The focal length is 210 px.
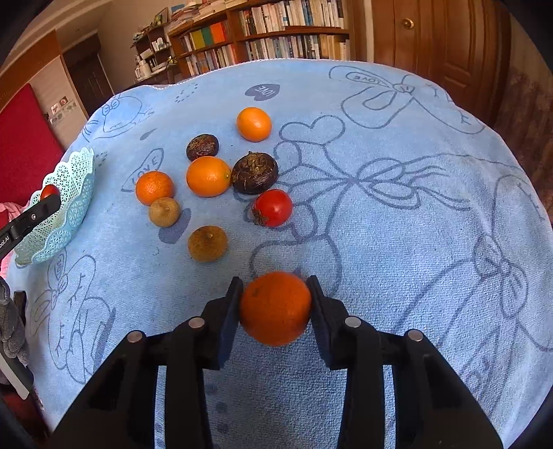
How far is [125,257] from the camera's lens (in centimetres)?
16.4

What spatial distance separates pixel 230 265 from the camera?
0.144 metres

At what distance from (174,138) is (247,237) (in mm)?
218

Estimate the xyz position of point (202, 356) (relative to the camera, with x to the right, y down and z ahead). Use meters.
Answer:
(-0.025, 0.044, 0.060)

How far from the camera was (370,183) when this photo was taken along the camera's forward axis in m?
0.167

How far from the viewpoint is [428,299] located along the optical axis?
0.105 meters

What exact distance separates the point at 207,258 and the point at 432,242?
0.164 meters

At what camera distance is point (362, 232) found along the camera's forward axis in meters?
0.142

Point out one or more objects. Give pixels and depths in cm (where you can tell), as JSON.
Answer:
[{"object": "small red tomato", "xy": [273, 207], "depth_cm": 14.4}, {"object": "orange", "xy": [275, 308], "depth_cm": 9.0}, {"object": "blue cloth", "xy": [397, 207], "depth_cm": 14.9}, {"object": "basket", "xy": [74, 193]}]

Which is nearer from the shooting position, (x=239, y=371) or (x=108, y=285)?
(x=239, y=371)

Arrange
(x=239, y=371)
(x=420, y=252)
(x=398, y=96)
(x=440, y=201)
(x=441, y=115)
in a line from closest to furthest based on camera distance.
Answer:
(x=239, y=371) < (x=420, y=252) < (x=440, y=201) < (x=441, y=115) < (x=398, y=96)

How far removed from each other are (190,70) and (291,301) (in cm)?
227.6

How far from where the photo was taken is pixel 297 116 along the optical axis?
0.243m

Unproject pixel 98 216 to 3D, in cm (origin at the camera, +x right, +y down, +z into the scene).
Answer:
(-22.8, -1.4, 20.6)

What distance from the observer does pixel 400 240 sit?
13.3 cm

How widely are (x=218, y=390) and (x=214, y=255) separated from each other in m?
0.090

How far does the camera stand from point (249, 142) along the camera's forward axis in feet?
0.746

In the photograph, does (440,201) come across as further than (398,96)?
No
